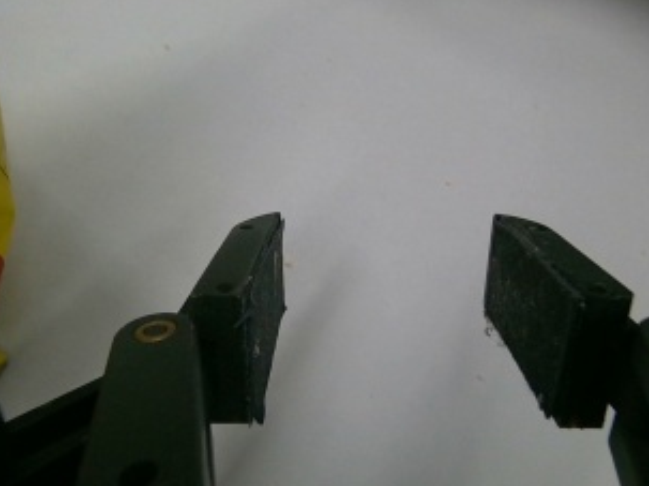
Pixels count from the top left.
Estimate the real-world distance between the spot at (123, 369) and the spot at (335, 283). In cm, please. Format: JSON

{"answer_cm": 10.0}

Estimate the camera's range to the spot at (470, 268). In cm, please. Format: JSON

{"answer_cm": 17.2}

I want to know how far the spot at (206, 191) is from the camera. In cm, please. Format: JSON

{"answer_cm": 16.4}

Does the camera see the spot at (536, 277) at a greater distance than the spot at (530, 442)? Format: JSON

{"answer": false}

